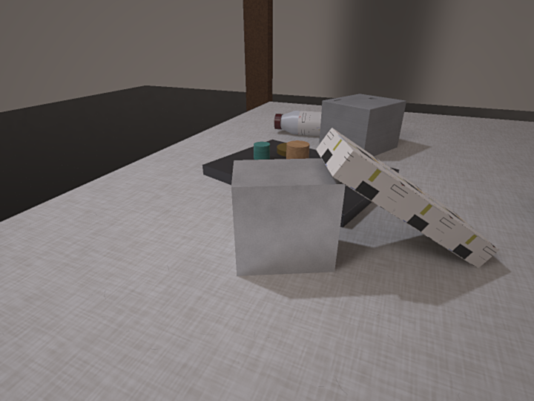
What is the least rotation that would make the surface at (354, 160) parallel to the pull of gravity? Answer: Roughly 0°.
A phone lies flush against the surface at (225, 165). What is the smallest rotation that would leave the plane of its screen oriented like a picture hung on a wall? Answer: Roughly 90°.
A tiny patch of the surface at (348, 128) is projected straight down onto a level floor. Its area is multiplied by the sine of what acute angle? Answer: Roughly 0°.
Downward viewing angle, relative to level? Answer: Roughly 28°.
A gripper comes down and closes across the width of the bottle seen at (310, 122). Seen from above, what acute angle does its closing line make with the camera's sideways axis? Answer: Roughly 75°.
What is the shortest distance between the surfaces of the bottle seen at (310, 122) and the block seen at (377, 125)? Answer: Roughly 7 millimeters.
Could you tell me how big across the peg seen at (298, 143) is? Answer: Roughly 30 millimeters.
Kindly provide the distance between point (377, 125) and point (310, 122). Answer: Roughly 138 millimeters.
